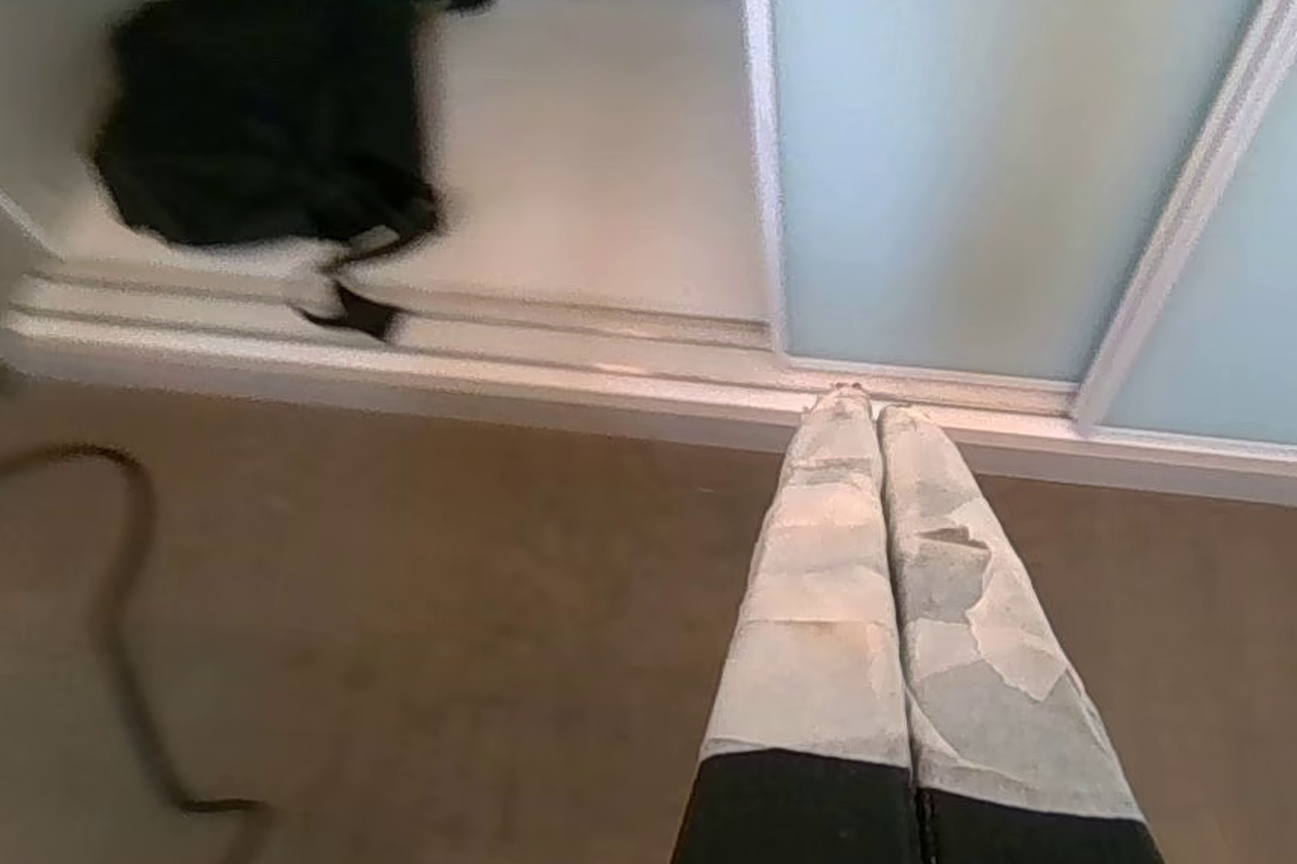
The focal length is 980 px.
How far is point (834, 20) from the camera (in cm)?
58.7
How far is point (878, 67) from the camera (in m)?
0.615
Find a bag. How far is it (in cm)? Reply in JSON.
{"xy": [260, 100], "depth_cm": 99.1}
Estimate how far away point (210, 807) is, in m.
0.840
